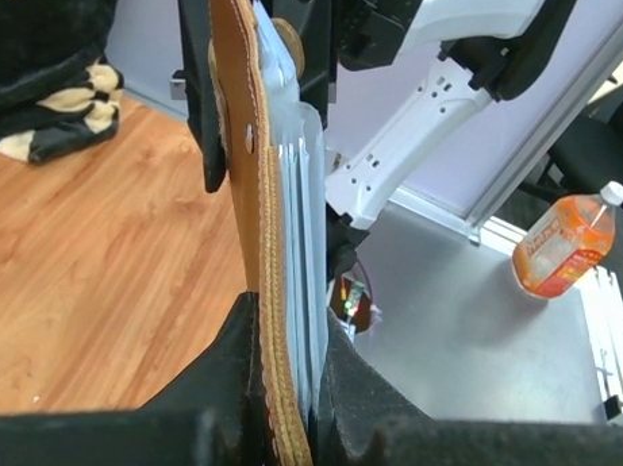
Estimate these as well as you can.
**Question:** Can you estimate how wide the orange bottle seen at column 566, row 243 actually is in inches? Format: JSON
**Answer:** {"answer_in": 3.9}

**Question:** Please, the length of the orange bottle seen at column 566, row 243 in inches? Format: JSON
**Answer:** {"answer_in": 8.1}

